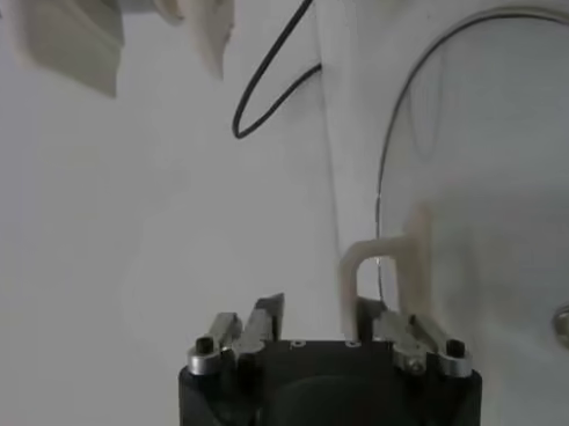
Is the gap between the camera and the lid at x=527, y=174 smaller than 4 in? No
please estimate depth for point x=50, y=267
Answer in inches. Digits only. 18.7
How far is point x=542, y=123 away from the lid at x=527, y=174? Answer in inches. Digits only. 0.8
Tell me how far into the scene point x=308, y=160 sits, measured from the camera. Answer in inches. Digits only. 19.2
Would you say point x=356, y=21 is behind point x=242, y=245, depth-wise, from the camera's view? No
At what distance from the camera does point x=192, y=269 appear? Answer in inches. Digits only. 19.2
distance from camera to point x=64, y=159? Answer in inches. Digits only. 18.4
